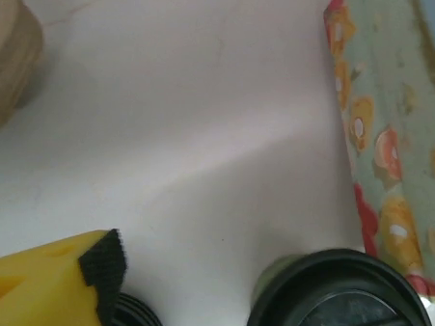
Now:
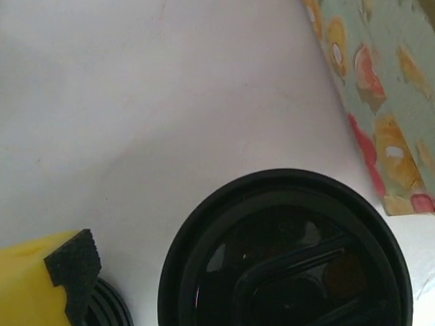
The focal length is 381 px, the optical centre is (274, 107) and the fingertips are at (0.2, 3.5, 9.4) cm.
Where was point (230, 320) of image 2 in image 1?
out of view
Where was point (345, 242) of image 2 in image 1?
[400, 325]
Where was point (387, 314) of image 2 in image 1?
out of view
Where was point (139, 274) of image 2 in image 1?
[175, 299]
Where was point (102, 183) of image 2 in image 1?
[149, 212]
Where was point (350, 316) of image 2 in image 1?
out of view
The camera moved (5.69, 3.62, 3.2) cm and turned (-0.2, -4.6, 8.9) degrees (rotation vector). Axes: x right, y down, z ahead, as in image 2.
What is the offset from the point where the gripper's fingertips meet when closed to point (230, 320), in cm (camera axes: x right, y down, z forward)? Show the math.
Match in image 1: out of view, so can't triangulate
Depth ≈ 12.1 cm
Right of the camera = (x - centre x) × depth / focal length = (230 - 274) × 12.1 / 381 = -1.4 cm
Down from the camera = (y - centre y) × depth / focal length = (320 - 107) × 12.1 / 381 = 6.8 cm
From the fingertips = (right, down, depth) - fingertips = (-1.4, 6.8, 12.1) - (0.2, 3.5, 9.4) = (-1.6, 3.3, 2.7) cm
Between the fingers? no
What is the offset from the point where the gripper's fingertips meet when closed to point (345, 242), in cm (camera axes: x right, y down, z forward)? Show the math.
Match in image 1: (400, 325)
Lens distortion: small
Without the rotation = (400, 325) rotated by (0.2, 4.6, -8.9) degrees = (468, 305)
Parallax in x = 468 - 345 = 123 px
Pixels from centre = 468 - 274 = 194 px
Depth = (focal length × move right - pixels from centre × move ahead) / parallax = (381 × 5.69 - 194 × 3.2) / 123 = (2167.89 - 620.8) / 123 = 1547.09 / 123 = 12.6 cm
Right of the camera = (x - centre x) × depth / focal length = (345 - 274) × 12.6 / 381 = 2.3 cm
Down from the camera = (y - centre y) × depth / focal length = (242 - 107) × 12.6 / 381 = 4.5 cm
From the fingertips = (right, down, depth) - fingertips = (2.3, 4.5, 12.6) - (0.2, 3.5, 9.4) = (2.1, 1.0, 3.2) cm
Between the fingers? no
